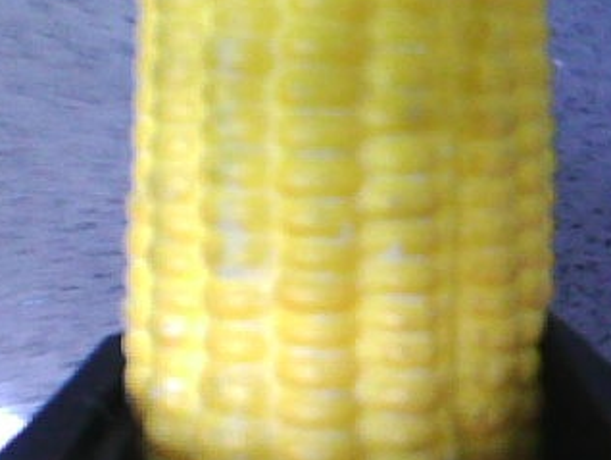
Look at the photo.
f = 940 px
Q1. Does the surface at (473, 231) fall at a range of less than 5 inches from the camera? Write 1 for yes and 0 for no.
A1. 1

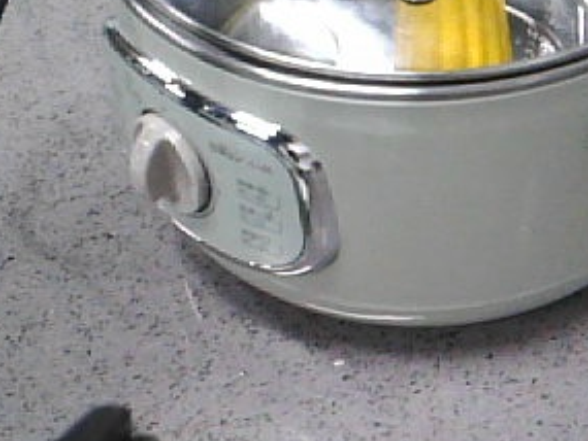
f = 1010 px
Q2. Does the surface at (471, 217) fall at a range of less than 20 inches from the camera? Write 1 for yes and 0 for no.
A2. 1

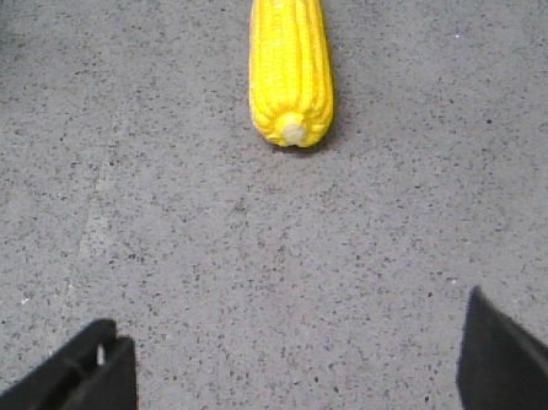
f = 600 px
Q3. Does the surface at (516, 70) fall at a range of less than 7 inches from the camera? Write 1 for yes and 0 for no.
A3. 0

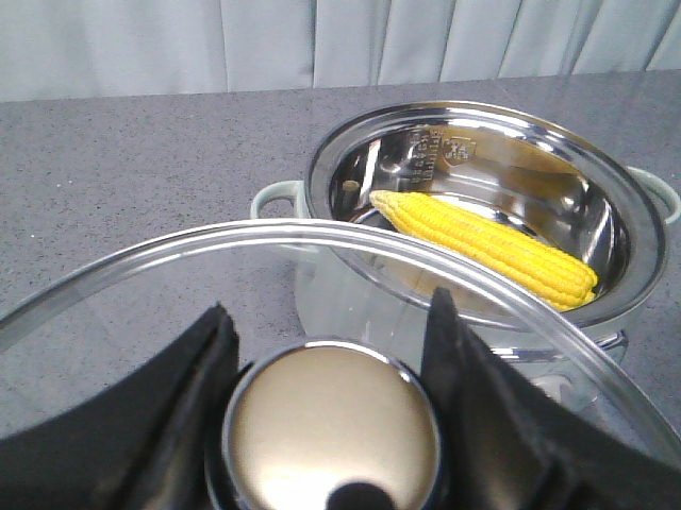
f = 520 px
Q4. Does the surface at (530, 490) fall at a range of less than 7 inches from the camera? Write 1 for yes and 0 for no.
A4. 1

